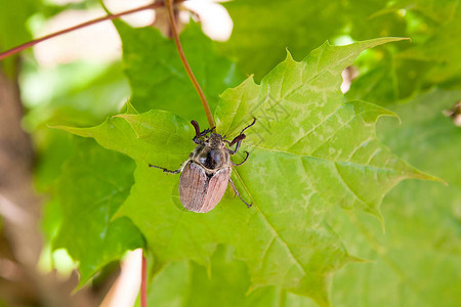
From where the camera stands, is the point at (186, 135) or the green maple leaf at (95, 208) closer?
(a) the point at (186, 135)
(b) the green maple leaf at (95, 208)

a

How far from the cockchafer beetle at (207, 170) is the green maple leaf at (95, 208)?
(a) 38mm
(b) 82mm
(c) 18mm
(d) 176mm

a

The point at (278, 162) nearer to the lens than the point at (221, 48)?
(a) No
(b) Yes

b

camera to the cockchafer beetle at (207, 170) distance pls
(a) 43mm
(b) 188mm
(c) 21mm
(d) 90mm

b

